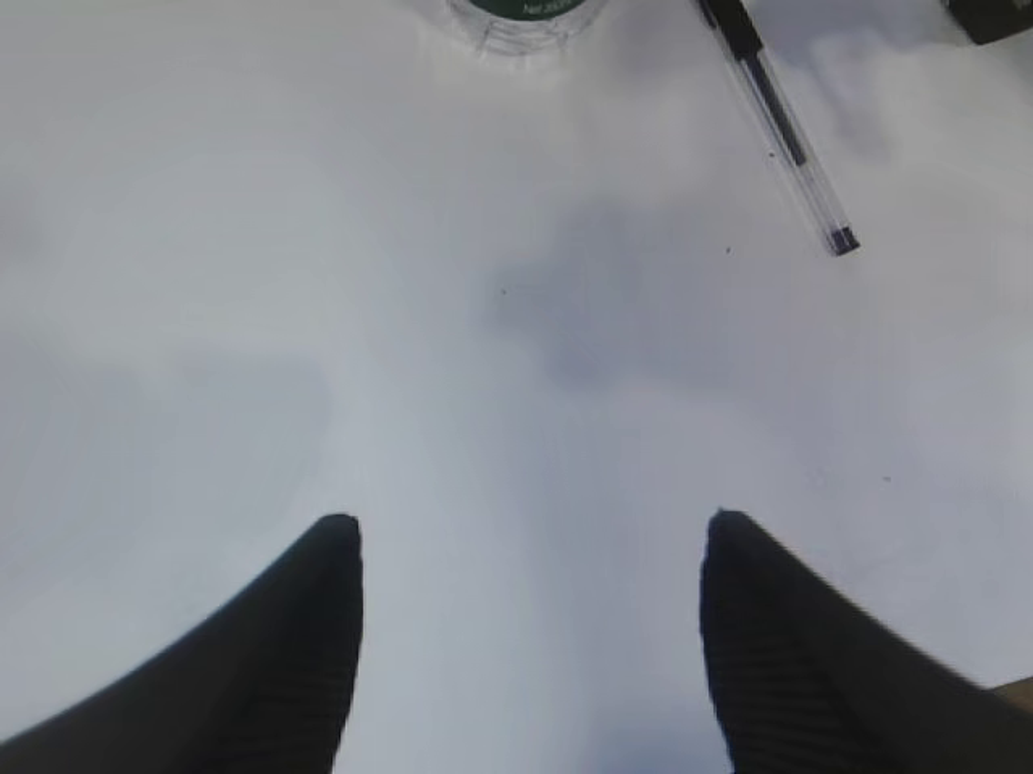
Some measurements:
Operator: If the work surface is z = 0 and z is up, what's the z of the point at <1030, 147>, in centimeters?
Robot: 0.0 centimeters
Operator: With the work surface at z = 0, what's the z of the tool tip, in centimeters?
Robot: 15.9 centimeters
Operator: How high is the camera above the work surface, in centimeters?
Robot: 28.2 centimeters
